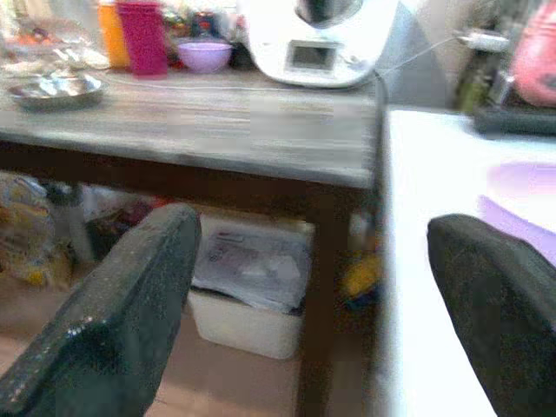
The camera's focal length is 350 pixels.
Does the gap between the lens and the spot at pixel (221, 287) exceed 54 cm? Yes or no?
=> yes
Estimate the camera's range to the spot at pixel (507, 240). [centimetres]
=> It's 7.7 cm away.
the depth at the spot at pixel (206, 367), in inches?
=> About 36.0 in.
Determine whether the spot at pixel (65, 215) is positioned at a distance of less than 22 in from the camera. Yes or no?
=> no
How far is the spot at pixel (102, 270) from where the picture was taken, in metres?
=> Roughly 0.066 m from the viewpoint.
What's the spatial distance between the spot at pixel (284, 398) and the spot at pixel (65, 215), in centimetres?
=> Somewhere around 85.1 cm.
